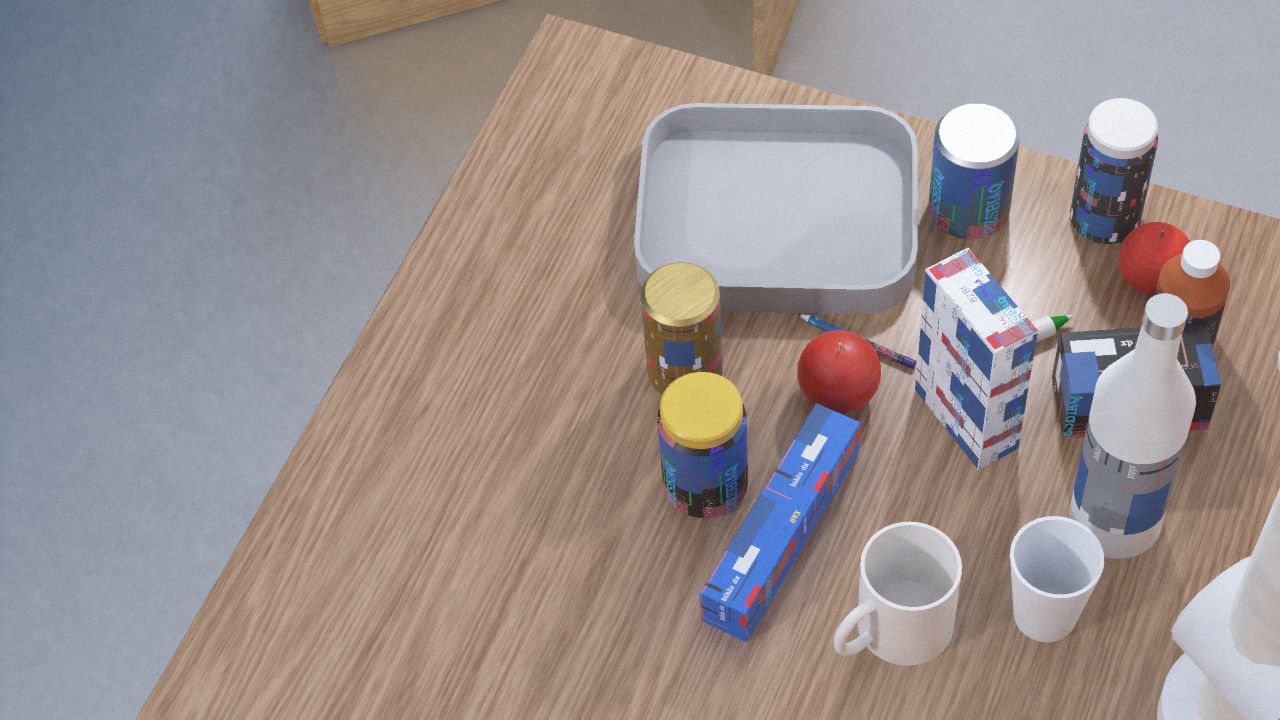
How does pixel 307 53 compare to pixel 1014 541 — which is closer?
pixel 1014 541

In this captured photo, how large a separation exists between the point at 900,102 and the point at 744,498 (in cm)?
140.4

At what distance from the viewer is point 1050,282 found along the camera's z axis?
199.4cm

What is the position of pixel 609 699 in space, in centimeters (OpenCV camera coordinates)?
(-2.4, 27.2, 179.1)

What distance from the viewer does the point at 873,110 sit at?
6.781ft

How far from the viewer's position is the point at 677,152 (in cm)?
209.6

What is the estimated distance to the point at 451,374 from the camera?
197.4cm

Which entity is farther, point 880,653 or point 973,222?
point 973,222

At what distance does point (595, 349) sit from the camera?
1.98 meters

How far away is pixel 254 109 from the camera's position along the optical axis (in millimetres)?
3232

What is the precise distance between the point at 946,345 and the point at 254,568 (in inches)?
23.84

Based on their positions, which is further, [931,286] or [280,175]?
[280,175]

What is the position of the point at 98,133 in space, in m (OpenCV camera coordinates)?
(-0.781, -0.327, 3.222)

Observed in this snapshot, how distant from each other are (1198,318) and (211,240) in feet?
5.34

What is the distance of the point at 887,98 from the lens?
3180 mm

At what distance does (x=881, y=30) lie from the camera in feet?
10.67

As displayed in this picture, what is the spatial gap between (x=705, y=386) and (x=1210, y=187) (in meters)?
1.48
